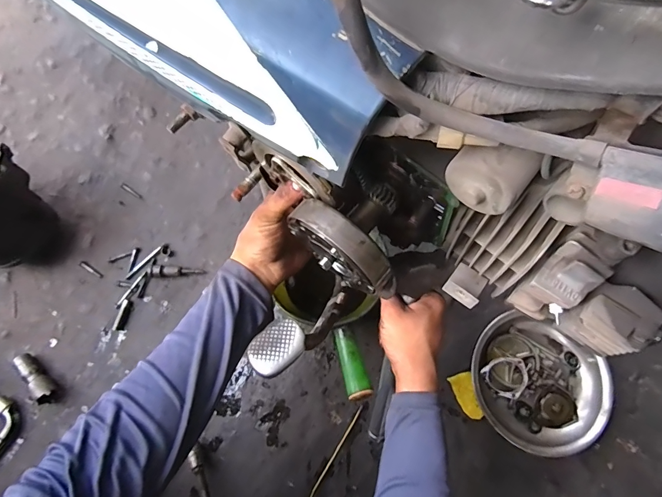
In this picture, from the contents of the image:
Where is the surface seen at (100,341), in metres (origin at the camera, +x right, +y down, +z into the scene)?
(-0.371, 0.150, 0.617)

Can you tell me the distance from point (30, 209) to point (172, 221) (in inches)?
8.05

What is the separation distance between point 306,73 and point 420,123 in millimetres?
68

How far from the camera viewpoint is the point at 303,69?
0.204 metres

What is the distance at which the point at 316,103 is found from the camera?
21.2cm

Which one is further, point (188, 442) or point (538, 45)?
point (188, 442)

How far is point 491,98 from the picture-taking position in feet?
0.623

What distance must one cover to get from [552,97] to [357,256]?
17.5cm

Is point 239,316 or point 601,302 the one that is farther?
point 239,316

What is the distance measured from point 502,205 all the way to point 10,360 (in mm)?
742

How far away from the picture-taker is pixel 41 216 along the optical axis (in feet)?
2.046

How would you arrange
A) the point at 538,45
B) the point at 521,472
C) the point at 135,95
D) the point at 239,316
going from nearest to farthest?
the point at 538,45
the point at 239,316
the point at 521,472
the point at 135,95

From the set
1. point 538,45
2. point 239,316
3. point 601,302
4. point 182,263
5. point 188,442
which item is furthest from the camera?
point 182,263

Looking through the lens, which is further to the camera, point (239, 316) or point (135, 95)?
point (135, 95)

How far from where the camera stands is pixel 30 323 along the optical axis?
0.629 meters

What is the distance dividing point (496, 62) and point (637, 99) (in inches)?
2.35

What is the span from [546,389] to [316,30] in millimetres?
619

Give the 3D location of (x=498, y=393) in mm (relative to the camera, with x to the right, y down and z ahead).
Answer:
(268, 232, 593)

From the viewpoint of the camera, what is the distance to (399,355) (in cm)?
38.7

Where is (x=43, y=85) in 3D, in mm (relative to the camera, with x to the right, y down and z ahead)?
(-582, -330, 779)

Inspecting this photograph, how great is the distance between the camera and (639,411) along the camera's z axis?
584mm

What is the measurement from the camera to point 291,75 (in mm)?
206

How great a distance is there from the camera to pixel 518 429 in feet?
1.860
